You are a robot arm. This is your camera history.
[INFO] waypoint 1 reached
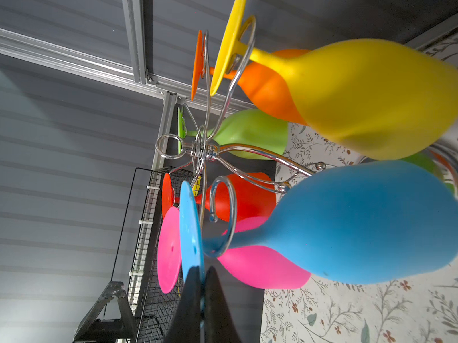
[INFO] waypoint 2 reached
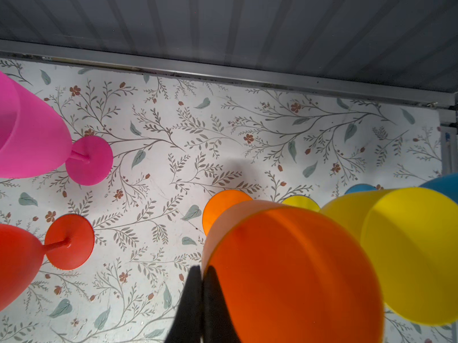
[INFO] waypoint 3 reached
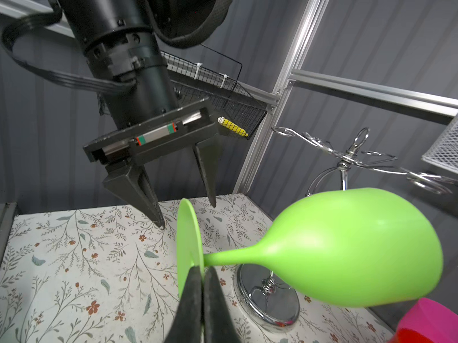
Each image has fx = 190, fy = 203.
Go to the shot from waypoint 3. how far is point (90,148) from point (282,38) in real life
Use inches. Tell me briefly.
~27.5 in
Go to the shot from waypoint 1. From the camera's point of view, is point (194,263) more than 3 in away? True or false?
True
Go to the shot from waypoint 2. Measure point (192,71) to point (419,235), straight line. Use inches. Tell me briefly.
13.6 in
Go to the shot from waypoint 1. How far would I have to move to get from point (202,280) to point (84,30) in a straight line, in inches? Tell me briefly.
Roughly 22.4 in.
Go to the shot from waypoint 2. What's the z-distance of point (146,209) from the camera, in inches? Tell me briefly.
Roughly 11.2 in.
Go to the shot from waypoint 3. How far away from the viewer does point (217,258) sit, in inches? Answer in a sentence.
That's 4.0 in.
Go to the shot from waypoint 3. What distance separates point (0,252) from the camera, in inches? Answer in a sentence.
Point (0,252) sits about 11.6 in away.
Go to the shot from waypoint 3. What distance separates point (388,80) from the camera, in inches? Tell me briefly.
21.3 in.
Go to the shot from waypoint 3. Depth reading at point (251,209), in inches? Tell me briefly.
29.5 in or so.
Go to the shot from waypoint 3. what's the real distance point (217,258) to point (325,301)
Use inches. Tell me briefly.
Somewhere around 2.4 in.
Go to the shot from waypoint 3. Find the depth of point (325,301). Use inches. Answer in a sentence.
That's 4.3 in.
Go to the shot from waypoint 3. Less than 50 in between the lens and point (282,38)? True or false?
True
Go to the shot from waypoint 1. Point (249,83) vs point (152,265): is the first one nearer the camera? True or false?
True
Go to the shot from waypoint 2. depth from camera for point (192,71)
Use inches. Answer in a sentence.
I'd say 13.2 in.
